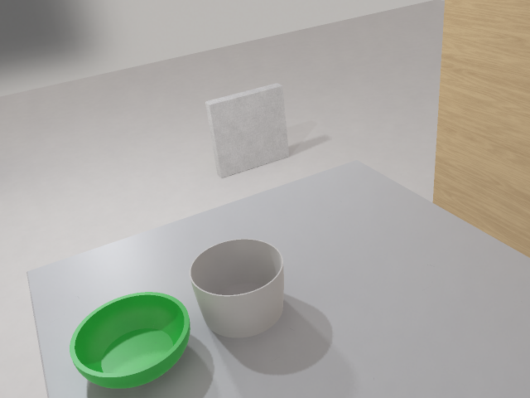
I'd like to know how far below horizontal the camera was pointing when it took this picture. 29 deg.
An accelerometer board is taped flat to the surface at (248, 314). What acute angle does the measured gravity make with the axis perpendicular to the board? 85 deg.
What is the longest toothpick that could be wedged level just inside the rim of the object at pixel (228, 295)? 10cm.
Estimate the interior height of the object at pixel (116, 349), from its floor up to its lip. 3cm.
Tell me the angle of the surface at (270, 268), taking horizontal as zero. 84 deg.
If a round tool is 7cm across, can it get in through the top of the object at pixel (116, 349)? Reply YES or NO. YES.
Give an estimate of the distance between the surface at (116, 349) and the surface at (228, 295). 14cm.
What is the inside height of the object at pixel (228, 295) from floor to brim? 6cm.
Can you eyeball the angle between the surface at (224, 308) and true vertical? 4 deg.
